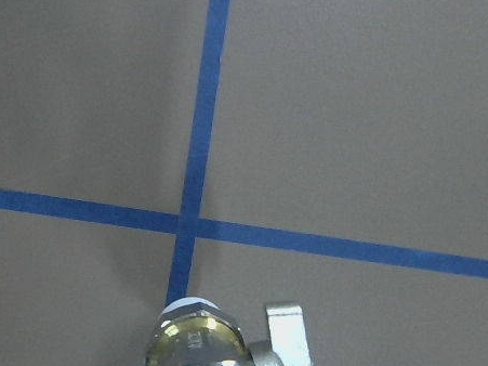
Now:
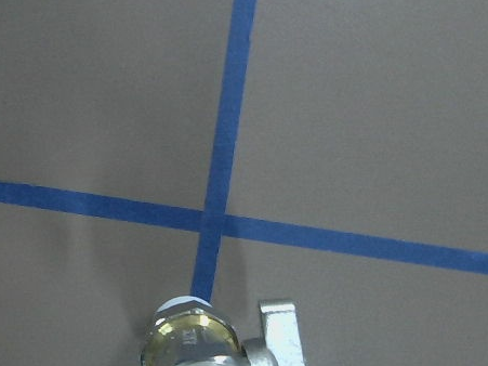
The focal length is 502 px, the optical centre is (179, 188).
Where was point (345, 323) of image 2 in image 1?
[307, 314]
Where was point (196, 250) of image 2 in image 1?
[173, 250]
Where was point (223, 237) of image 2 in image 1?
[197, 238]
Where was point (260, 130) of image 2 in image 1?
[229, 143]
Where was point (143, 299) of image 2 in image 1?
[125, 295]
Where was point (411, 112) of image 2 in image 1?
[363, 126]
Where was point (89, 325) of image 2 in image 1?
[76, 319]
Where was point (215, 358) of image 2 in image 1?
moved
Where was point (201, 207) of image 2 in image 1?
[177, 211]
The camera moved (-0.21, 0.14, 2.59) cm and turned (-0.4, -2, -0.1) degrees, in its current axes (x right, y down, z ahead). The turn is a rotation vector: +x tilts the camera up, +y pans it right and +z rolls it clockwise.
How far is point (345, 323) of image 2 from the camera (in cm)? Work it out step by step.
In image 1: (307, 314)
Lens distortion: small
Corrected for the turn = (307, 314) rotated by (0.4, 2, 0.1) degrees = (325, 312)
Parallax in x = 325 - 345 = -20 px
Pixels from centre = 325 - 179 = 146 px
Depth = (focal length · move right - pixels from centre · move ahead) / parallax = (502 · (-0.21) - 146 · 2.59) / (-20) = (-105.42 - 378.14) / (-20) = -483.56 / (-20) = 24.2 cm
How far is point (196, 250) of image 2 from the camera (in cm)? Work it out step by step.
In image 1: (173, 250)
Lens distortion: small
Corrected for the turn = (173, 250) rotated by (0.4, 2, 0.1) degrees = (190, 246)
Parallax in x = 190 - 196 = -6 px, too small to triangulate
Depth ≈ 22.8 cm
